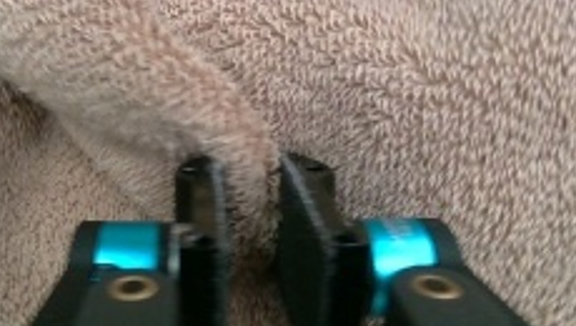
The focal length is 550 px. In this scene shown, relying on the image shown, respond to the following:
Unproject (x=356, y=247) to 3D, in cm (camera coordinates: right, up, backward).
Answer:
(1.0, -1.2, -8.1)

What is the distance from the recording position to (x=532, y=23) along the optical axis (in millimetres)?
138

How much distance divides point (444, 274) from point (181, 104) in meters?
0.061

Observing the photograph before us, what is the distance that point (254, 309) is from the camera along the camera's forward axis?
0.105 metres

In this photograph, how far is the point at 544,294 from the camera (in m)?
0.118

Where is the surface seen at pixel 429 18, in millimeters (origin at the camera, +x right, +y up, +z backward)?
(33, 35, -142)

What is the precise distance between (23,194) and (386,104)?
0.092 meters

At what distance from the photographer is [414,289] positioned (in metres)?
0.073

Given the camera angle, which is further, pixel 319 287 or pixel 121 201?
pixel 121 201

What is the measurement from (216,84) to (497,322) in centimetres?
7.4

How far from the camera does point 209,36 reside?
14.0 centimetres

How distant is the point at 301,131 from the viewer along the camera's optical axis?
0.131 m

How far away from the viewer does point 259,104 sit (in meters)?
0.133

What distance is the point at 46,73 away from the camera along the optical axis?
109mm

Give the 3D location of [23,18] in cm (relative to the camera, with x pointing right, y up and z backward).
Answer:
(-5.2, 2.9, -10.1)

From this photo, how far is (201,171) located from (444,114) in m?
0.053

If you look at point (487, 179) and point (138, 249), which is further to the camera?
point (487, 179)

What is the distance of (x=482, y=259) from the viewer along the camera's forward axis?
117mm

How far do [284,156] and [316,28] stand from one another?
1.29 inches

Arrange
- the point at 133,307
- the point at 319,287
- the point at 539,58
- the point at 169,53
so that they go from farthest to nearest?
the point at 539,58 > the point at 169,53 > the point at 319,287 > the point at 133,307

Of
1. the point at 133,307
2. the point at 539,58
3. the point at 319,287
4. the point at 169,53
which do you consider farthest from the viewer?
the point at 539,58

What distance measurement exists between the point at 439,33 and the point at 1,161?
0.372 feet

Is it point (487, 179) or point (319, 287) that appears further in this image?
point (487, 179)
